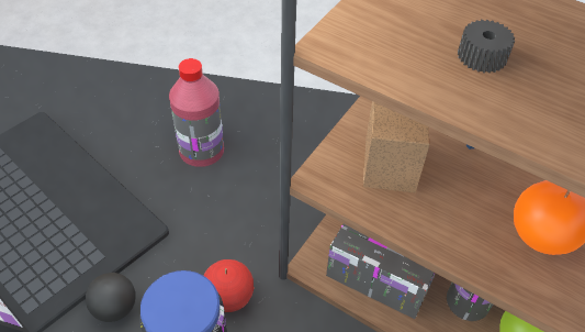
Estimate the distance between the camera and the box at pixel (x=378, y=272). around 70.7 centimetres
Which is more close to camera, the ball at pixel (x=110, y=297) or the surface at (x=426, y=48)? the surface at (x=426, y=48)
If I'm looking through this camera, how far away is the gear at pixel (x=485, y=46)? around 47.8 centimetres
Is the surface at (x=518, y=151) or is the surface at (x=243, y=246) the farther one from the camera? the surface at (x=243, y=246)
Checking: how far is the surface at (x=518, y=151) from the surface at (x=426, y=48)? around 12.2 centimetres
